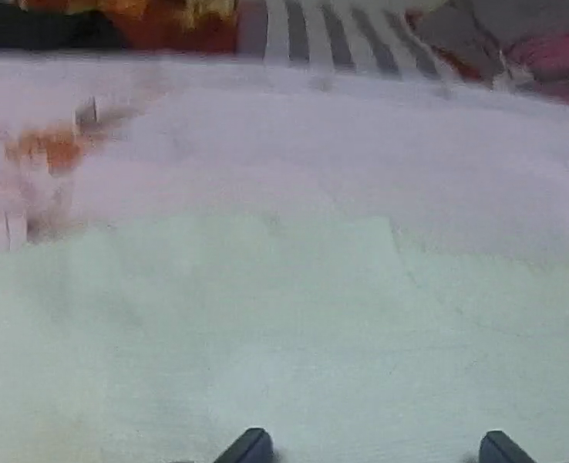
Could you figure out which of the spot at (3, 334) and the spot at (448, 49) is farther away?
spot at (448, 49)
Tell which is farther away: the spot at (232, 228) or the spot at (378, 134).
spot at (378, 134)
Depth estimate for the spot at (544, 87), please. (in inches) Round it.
46
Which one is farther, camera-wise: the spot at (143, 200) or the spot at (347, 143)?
spot at (347, 143)
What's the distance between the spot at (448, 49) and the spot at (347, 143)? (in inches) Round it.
46
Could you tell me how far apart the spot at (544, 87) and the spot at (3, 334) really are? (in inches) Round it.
48
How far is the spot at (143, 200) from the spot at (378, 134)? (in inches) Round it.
6
